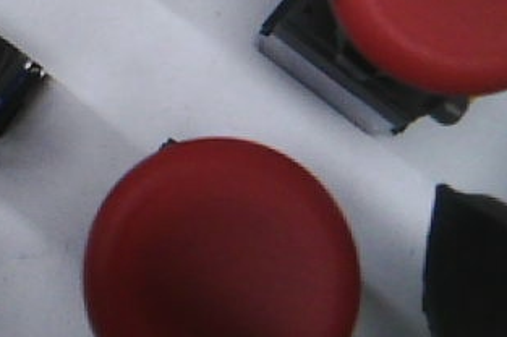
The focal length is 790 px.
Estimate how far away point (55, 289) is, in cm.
18.1
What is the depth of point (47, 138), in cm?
18.7
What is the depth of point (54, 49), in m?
0.190
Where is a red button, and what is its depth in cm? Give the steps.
Pixel: (222, 282)
Opposite edges: (85, 280), (358, 280)
Size in pixels = 358 - 85 = 273 px
True size ≈ 3.7 cm
Depth = focal length × true size / size in pixels = 790 × 3.7 / 273 = 10.7 cm
